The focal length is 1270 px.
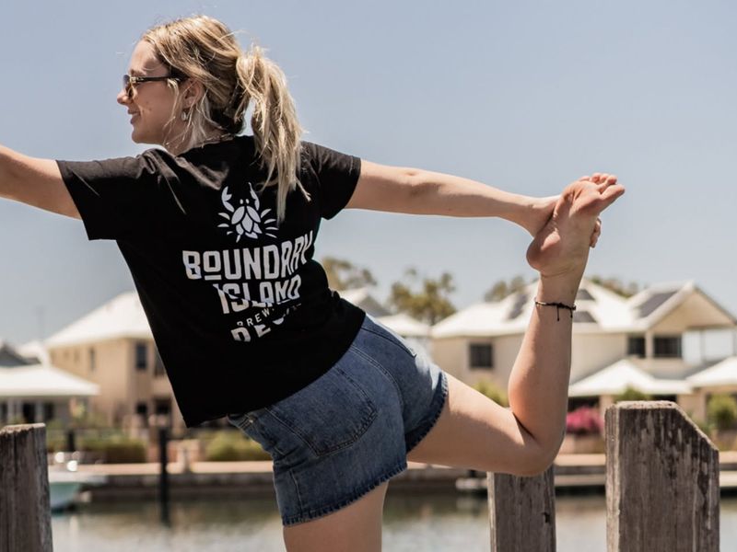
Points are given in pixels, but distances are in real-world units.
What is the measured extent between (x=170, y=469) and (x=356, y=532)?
26836mm

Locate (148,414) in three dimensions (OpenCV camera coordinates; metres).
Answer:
(-8.73, 5.51, 49.92)

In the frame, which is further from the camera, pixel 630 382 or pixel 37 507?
pixel 630 382

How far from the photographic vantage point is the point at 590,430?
106 ft

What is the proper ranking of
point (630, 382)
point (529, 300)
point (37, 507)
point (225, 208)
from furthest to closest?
1. point (529, 300)
2. point (630, 382)
3. point (37, 507)
4. point (225, 208)

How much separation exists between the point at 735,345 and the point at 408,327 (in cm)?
1114

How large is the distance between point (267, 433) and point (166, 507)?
24540 millimetres

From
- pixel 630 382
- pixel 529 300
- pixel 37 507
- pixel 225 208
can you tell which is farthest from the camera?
pixel 529 300

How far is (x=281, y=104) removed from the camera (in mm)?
2664

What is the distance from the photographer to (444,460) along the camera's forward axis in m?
2.94

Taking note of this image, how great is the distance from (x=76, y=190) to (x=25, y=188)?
0.33ft

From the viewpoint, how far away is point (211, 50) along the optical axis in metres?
2.66

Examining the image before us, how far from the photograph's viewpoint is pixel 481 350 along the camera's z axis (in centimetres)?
4660

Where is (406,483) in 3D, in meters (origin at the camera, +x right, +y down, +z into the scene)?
(0.86, 4.70, 28.68)

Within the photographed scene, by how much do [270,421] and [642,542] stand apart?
0.90 metres

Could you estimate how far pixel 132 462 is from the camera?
3191 cm

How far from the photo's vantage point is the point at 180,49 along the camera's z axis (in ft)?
8.70

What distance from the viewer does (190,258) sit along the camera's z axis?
99.1 inches

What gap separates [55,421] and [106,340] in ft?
23.4

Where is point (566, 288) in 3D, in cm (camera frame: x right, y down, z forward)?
(46, 3, 295)

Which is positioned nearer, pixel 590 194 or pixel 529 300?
pixel 590 194

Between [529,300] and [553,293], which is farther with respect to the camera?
[529,300]

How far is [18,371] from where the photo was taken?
38.2 m
